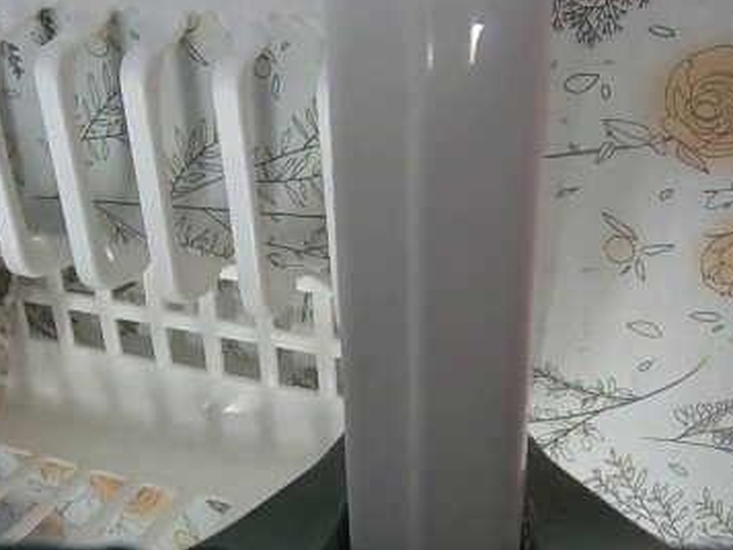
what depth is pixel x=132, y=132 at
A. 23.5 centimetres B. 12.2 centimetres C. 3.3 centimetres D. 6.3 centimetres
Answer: A
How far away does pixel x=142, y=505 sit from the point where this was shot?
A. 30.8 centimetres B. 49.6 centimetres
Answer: A
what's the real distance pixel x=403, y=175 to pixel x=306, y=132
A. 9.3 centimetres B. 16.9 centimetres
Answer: B
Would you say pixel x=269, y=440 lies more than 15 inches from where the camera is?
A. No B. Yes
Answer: A
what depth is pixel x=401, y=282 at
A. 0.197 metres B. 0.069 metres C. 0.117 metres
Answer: B
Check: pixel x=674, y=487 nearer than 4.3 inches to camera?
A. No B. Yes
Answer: A
